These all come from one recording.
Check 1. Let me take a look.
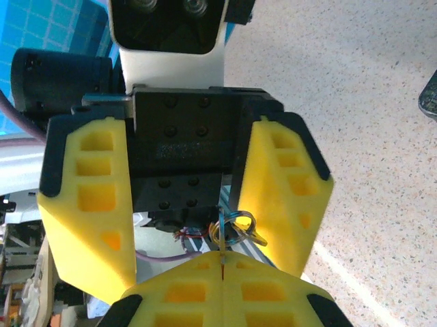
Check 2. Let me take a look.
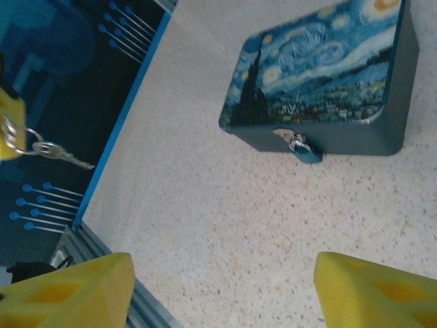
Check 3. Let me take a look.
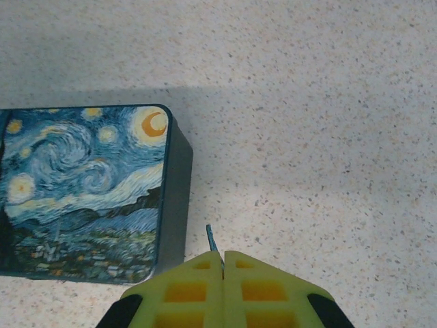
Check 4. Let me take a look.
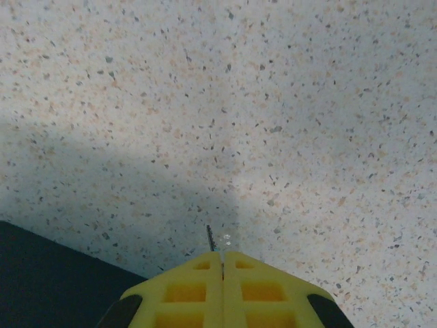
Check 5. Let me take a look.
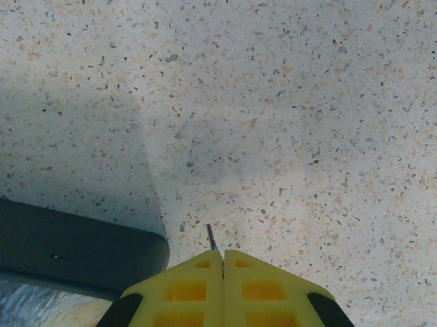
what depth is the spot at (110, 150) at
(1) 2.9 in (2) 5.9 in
2
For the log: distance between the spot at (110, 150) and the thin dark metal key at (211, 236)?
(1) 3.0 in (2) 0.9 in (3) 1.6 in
1
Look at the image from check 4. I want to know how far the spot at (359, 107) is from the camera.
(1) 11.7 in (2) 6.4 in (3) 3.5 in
2
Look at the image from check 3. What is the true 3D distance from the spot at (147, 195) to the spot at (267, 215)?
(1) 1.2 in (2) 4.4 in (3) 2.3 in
2
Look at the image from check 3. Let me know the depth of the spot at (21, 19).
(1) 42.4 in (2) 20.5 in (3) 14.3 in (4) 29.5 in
3
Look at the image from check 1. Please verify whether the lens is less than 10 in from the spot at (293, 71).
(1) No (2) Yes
1
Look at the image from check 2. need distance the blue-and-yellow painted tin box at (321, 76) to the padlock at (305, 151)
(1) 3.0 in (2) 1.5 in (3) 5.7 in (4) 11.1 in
1
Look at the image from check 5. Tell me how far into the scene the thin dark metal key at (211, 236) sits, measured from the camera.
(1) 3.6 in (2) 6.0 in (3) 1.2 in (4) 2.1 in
2
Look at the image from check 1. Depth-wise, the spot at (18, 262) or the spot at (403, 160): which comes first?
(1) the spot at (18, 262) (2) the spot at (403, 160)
2
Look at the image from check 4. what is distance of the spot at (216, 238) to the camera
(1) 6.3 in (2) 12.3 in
1
